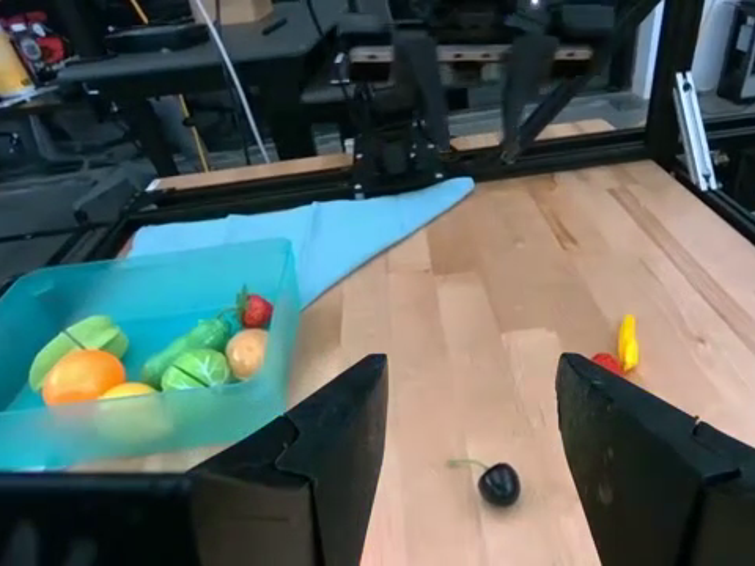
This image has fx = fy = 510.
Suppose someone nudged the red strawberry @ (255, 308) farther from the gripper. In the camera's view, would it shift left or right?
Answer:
Left.
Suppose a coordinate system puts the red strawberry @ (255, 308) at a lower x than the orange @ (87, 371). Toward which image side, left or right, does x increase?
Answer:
Left.
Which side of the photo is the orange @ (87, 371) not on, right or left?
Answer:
Right.
